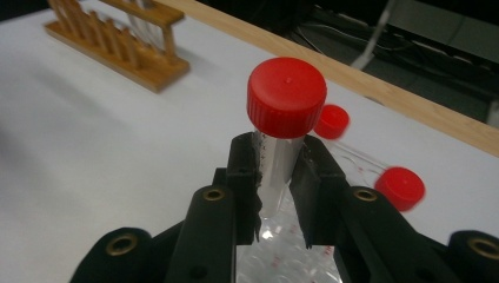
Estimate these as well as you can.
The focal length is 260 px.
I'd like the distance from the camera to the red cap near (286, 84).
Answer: Somewhere near 6.2 cm.
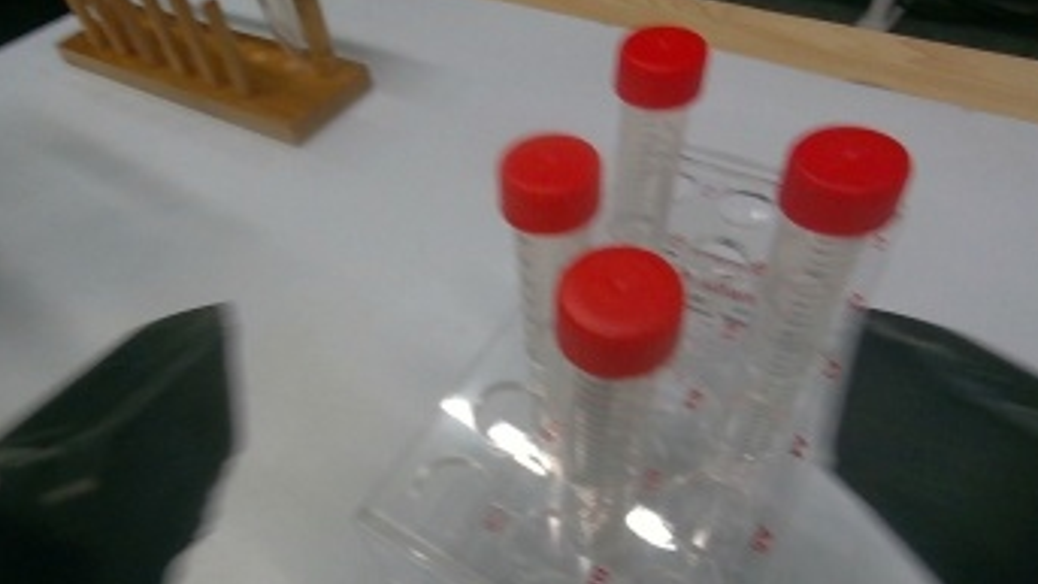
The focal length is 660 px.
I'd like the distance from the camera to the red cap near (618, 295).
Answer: Somewhere near 10.4 cm.
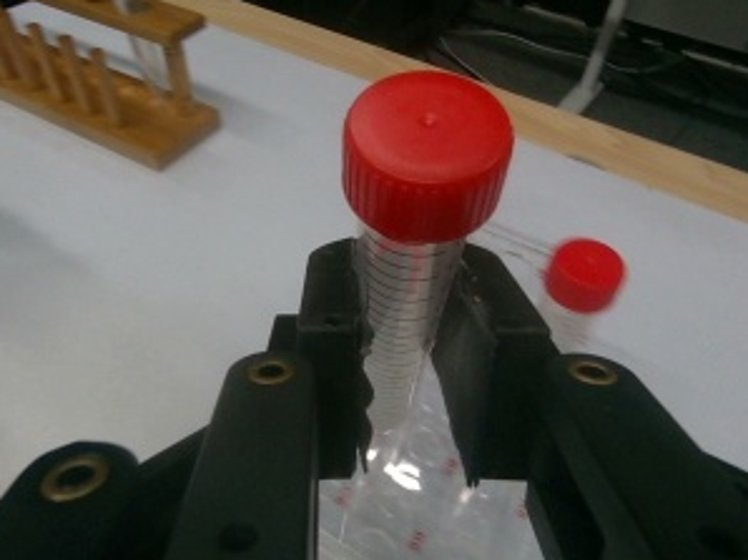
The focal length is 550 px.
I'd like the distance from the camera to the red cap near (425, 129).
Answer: Somewhere near 5.6 cm.
